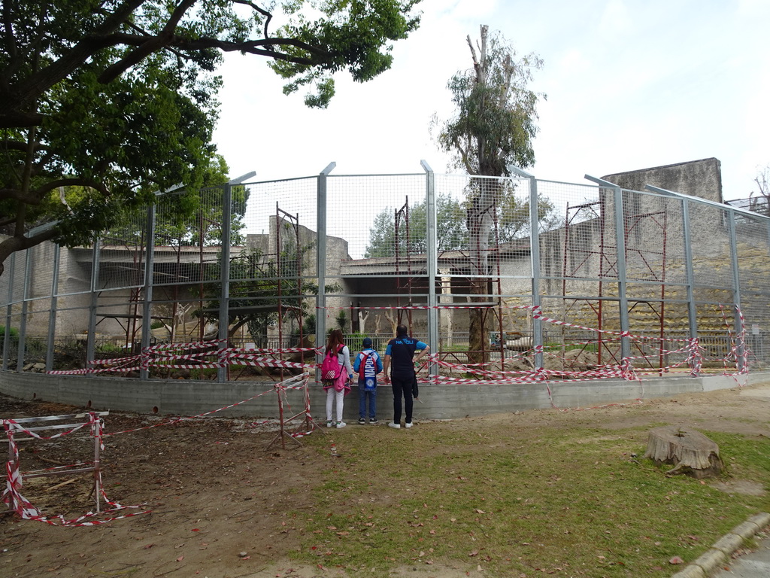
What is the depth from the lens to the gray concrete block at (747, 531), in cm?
415.6
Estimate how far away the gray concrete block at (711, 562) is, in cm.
364.1
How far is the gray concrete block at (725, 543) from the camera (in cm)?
390.2
